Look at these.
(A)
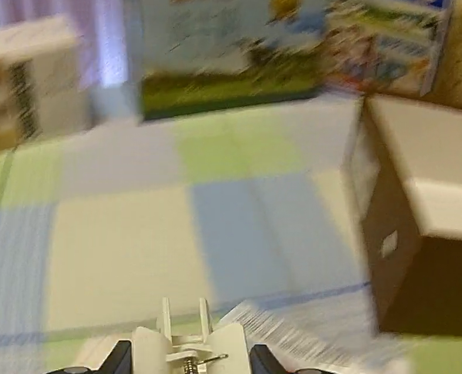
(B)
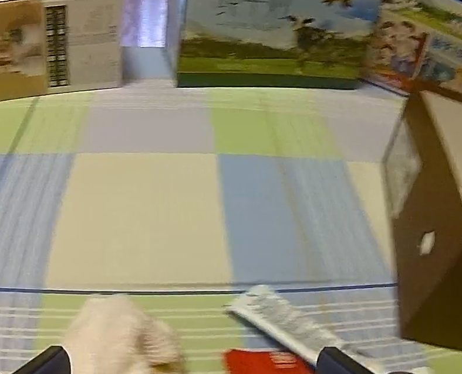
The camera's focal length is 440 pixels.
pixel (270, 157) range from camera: 471 millimeters
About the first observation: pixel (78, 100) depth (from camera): 532 millimeters
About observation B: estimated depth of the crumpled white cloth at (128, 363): 212 millimeters
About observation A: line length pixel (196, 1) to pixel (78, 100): 194 millimeters
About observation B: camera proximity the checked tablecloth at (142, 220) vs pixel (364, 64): the checked tablecloth at (142, 220)
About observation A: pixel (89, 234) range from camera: 416 millimeters
